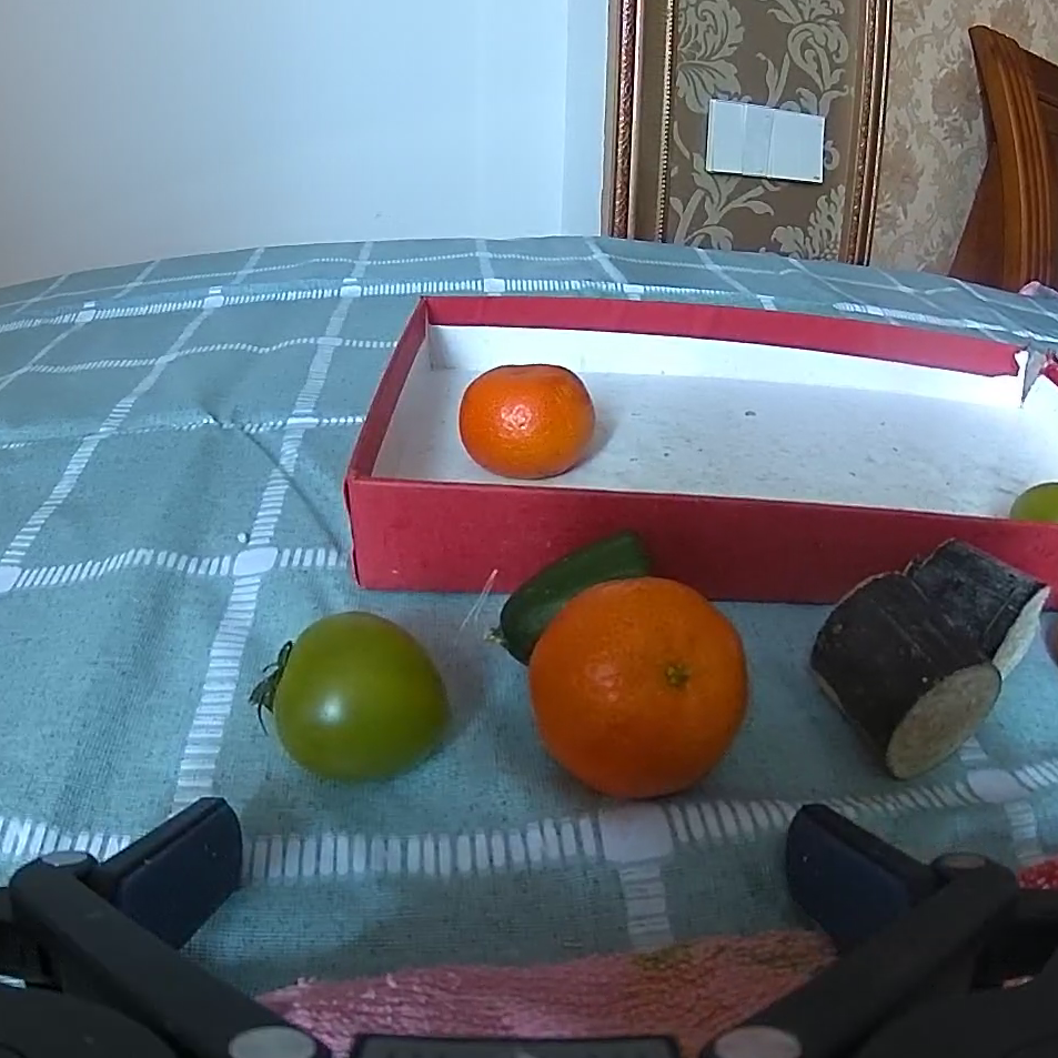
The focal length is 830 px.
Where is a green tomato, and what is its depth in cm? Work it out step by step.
Position in the image: (356, 696)
Endpoints: (304, 631), (406, 768)
Size in pixels = sqrt((406 - 304)^2 + (768 - 631)^2) = 171 px
Physical size: about 3.3 cm
Depth = focal length * physical size / size in pixels = 830 * 3.3 / 171 = 16.0 cm
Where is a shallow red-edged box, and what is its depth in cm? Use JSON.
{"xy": [782, 456], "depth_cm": 29.7}
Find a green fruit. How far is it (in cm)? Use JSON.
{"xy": [1053, 501], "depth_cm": 22.2}
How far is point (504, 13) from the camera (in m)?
0.729
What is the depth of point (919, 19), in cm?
83.4
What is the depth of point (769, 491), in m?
0.273
